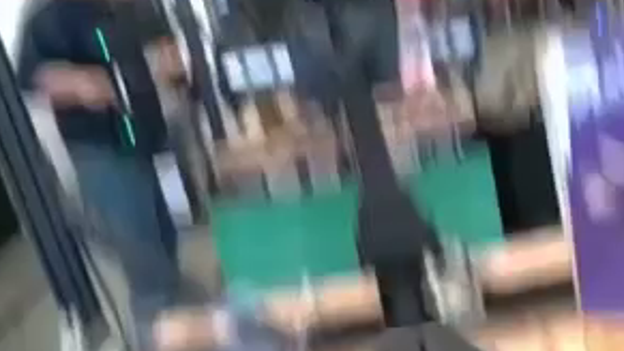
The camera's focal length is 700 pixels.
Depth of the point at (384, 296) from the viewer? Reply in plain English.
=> Around 31.0 inches.
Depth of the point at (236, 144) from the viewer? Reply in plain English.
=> Around 88.7 inches.
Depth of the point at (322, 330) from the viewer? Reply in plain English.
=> Around 32.8 inches.
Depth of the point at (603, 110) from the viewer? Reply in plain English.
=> Around 22.8 inches.
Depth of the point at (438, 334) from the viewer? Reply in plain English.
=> Around 3.9 inches.
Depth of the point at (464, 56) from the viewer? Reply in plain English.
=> Around 19.3 inches.
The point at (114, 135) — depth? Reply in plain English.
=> I'd estimate 92.1 inches.
